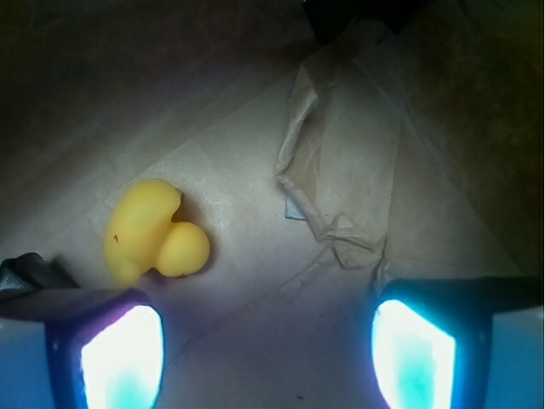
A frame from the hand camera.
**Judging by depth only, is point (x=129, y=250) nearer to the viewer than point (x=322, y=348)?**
yes

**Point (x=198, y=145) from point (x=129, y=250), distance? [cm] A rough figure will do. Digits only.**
5

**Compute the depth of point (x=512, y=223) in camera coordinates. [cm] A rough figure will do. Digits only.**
10

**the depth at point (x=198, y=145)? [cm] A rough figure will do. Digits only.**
10

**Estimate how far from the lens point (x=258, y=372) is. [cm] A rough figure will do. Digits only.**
10

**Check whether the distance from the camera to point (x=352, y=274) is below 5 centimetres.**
no

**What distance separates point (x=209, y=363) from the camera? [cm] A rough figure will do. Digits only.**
10

